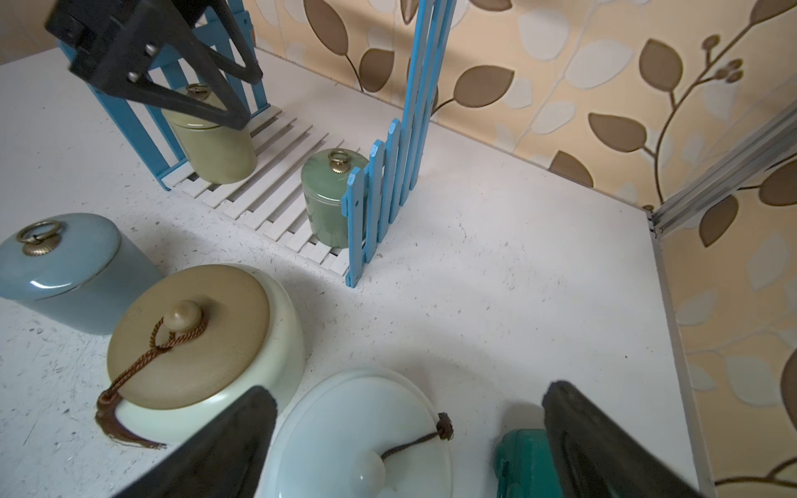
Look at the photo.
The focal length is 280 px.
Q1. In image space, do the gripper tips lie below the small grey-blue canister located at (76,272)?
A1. yes

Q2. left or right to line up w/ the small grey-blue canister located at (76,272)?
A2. left

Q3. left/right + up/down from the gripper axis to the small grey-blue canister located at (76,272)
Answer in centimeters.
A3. 26.5 centimeters left and 3.1 centimeters down

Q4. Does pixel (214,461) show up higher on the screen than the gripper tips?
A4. no

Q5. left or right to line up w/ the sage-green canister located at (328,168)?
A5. left

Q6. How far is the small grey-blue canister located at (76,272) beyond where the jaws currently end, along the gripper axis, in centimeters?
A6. 12.5 centimeters

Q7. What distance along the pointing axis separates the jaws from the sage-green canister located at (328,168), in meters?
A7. 0.239 meters

